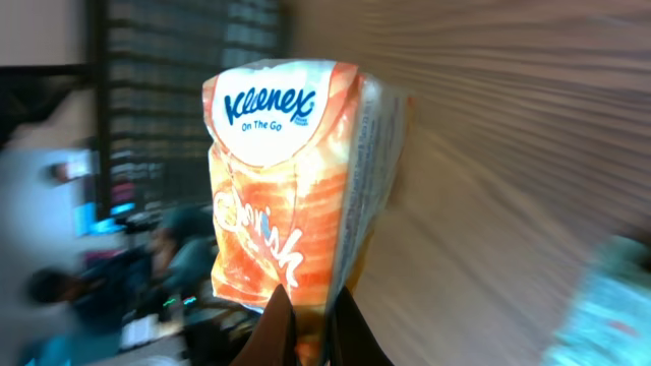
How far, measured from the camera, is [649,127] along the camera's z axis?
0.563 ft

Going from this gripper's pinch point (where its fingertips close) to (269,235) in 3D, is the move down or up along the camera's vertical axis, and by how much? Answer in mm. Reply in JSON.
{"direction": "up", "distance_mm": 21}

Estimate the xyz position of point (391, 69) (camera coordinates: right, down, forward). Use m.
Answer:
(0.070, -0.114, 0.336)

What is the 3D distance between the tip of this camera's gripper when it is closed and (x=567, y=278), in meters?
0.189

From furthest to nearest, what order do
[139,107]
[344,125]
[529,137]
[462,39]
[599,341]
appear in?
[139,107] → [462,39] → [529,137] → [599,341] → [344,125]

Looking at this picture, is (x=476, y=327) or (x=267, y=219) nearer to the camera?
(x=267, y=219)

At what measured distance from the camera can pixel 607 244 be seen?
0.186 metres

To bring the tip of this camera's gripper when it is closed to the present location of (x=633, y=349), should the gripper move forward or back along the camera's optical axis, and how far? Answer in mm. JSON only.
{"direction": "forward", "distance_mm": 62}

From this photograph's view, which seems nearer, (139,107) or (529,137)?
(529,137)

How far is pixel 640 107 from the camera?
0.175 metres

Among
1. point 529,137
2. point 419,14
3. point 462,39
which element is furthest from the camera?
point 419,14

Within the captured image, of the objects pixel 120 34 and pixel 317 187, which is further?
pixel 120 34

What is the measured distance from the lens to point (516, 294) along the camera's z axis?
22.9cm

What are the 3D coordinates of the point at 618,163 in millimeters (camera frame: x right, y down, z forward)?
(165, -10, 182)

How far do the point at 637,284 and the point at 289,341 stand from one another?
170mm

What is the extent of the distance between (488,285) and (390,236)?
0.108 m

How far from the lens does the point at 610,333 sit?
164mm

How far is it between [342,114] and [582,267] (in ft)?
0.681

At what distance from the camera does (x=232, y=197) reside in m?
0.092

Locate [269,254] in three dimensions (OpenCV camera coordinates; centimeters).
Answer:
(-1.3, 1.8, 8.3)

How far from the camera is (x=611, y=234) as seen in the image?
0.185m

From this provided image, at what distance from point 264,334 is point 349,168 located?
3.8 cm

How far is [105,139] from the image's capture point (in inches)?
16.53

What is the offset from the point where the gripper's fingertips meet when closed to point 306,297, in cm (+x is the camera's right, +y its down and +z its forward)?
(-0.3, -0.8, -1.8)

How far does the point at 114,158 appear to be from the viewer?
0.433 meters

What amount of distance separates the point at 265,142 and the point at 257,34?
1.483 ft

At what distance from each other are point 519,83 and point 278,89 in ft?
0.705
